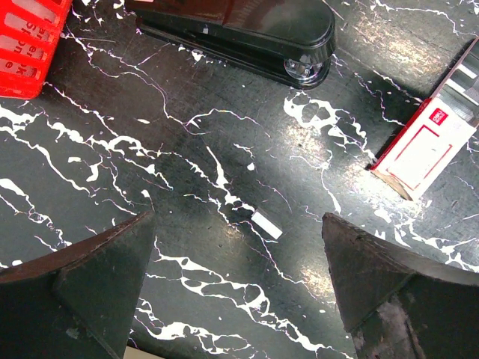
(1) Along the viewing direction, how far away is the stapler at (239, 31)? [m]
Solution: approximately 0.170m
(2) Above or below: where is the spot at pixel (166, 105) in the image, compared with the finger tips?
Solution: above
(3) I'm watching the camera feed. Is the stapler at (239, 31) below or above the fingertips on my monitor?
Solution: above
